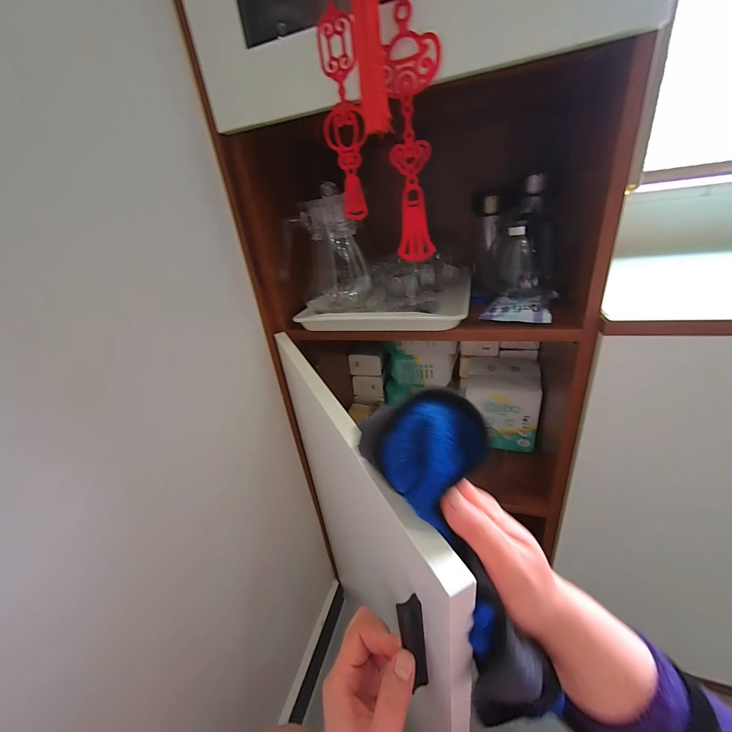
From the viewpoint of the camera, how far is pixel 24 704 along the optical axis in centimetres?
31.2

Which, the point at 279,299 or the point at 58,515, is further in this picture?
the point at 279,299

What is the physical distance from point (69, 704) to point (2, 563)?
215mm

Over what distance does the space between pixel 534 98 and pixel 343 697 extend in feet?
2.648

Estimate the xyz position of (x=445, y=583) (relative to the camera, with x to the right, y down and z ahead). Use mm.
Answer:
(43, 117, 175)

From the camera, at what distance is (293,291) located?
1.905ft

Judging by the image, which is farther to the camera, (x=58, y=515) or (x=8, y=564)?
(x=58, y=515)

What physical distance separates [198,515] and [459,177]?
778 millimetres

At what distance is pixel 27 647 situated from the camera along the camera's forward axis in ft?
1.013

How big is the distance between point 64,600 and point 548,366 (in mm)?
815

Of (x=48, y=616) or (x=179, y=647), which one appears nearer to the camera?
(x=48, y=616)

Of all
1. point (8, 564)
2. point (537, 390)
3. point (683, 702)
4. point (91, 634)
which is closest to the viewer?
point (683, 702)

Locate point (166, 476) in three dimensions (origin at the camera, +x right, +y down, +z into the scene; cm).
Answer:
(-27.6, 15.3, 44.9)

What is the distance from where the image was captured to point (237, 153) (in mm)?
467

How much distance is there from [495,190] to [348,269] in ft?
1.175

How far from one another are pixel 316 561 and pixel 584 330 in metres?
0.753

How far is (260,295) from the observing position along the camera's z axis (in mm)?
560

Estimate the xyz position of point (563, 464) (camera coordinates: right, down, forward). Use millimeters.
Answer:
(335, 167, 550)

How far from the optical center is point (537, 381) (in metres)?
0.693

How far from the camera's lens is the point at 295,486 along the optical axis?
694mm

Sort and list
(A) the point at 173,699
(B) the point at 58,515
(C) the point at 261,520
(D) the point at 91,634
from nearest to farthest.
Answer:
(B) the point at 58,515 < (D) the point at 91,634 < (A) the point at 173,699 < (C) the point at 261,520

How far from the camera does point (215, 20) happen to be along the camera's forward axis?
385 mm

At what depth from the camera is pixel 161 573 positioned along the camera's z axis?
44.6cm
